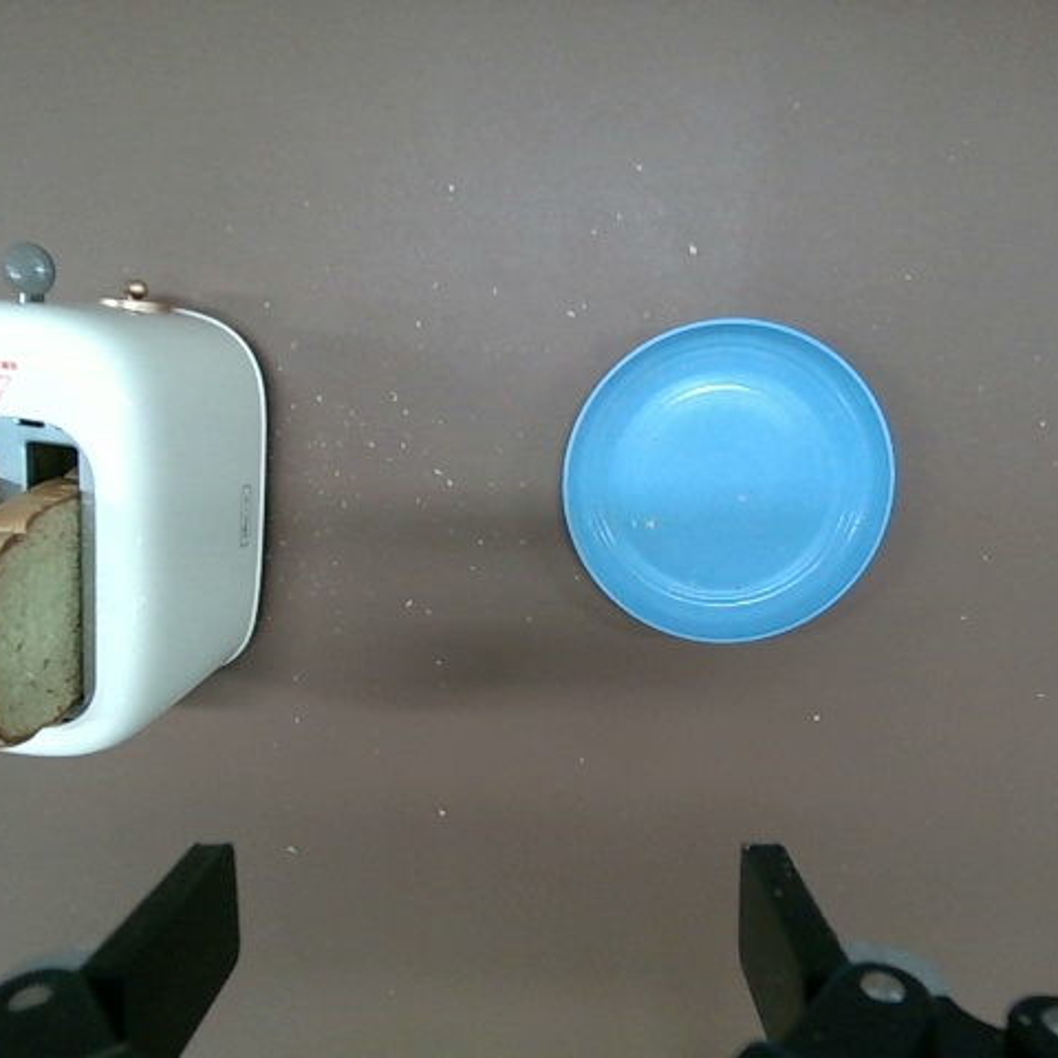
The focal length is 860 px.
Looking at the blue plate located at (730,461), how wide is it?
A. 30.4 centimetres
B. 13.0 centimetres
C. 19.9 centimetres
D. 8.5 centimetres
C. 19.9 centimetres
